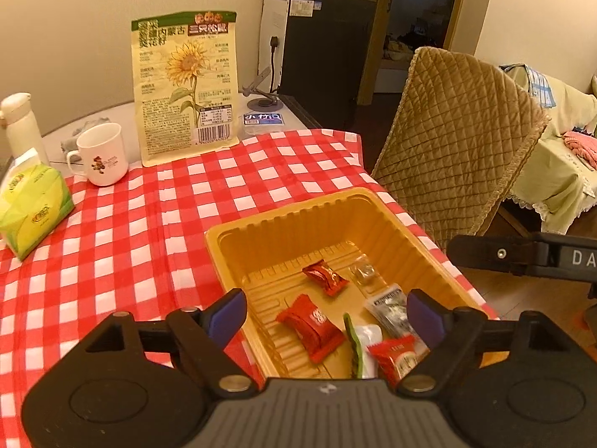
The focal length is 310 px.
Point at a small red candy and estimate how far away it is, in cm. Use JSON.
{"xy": [325, 277], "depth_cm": 35.5}
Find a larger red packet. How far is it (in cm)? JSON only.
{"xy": [315, 326], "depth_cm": 29.7}
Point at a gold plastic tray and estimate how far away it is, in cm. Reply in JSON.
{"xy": [294, 214], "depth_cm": 36.1}
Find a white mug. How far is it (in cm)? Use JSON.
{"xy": [103, 153], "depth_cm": 39.3}
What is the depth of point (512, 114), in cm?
63.2
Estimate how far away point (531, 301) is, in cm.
134.2
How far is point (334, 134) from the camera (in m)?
0.658
